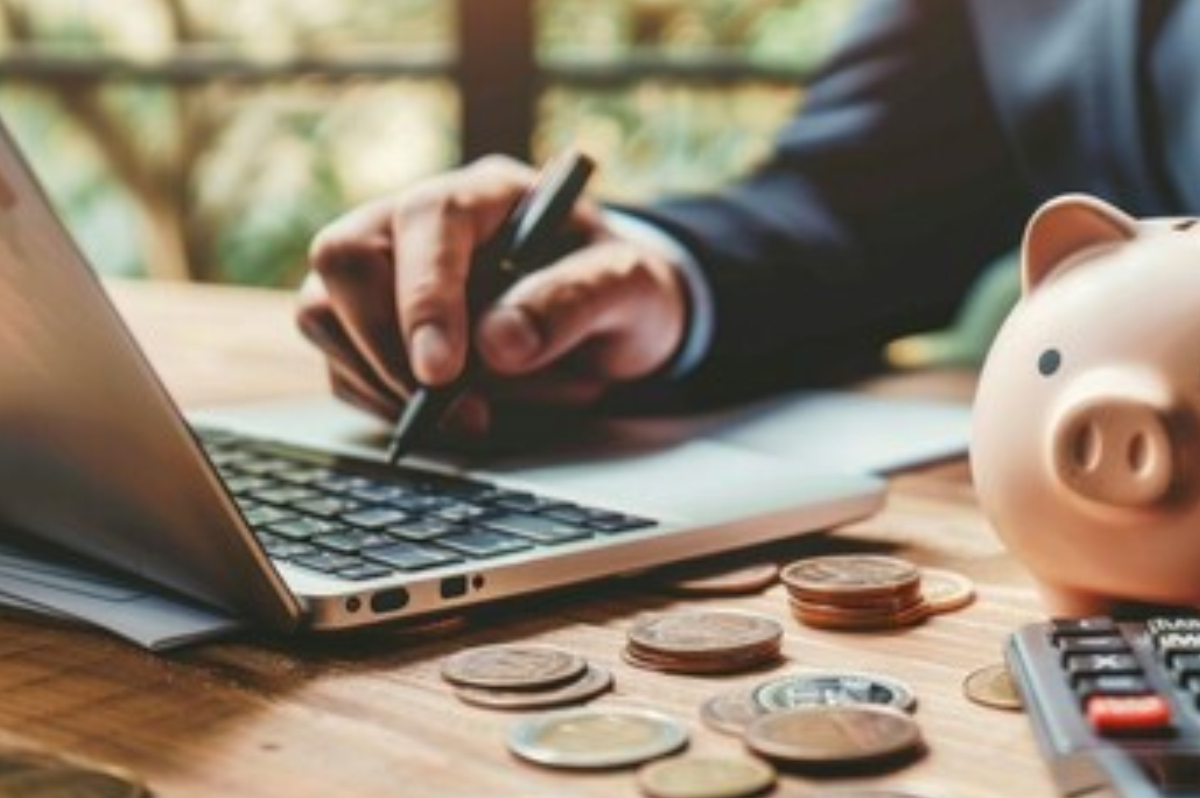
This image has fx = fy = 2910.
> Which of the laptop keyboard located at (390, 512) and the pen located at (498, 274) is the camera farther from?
the pen
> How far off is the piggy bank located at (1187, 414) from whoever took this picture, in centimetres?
70.1 cm
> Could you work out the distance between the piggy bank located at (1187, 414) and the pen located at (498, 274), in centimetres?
35.3 cm
